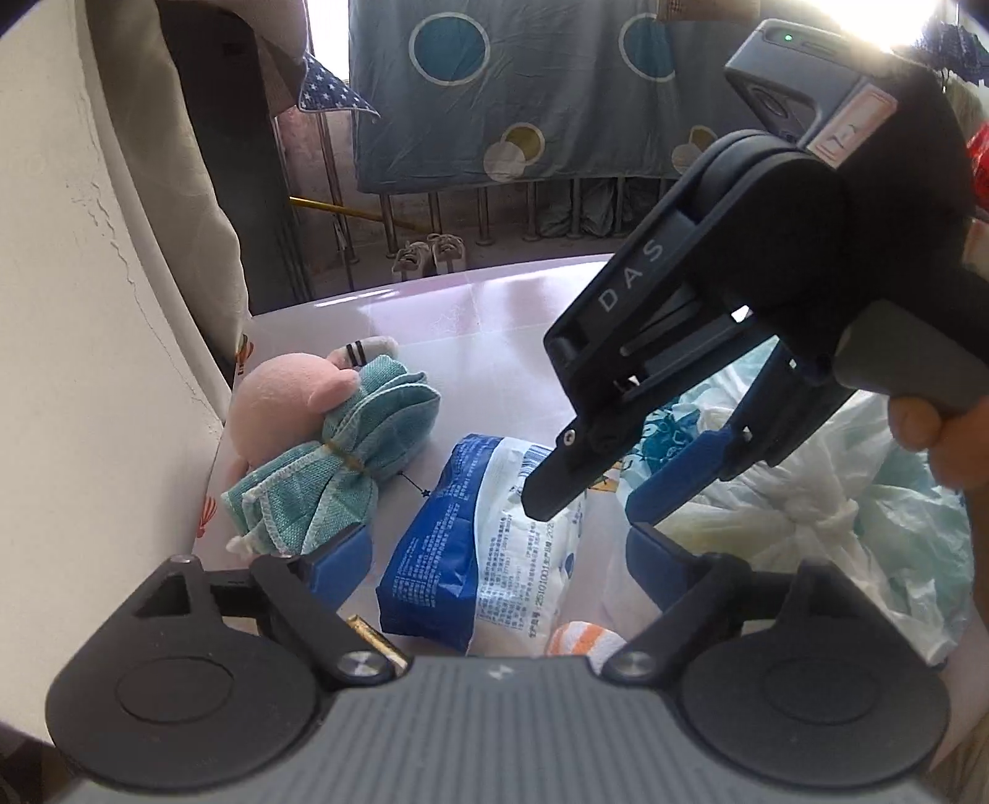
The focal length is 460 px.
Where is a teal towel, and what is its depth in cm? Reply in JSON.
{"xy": [297, 501], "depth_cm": 23.0}
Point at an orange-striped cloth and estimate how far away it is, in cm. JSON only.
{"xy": [588, 640], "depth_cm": 16.6}
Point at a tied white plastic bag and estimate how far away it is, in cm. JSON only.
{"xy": [853, 501], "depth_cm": 15.1}
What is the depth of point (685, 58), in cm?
96.2
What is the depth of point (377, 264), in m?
1.345
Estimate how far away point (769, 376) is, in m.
0.140
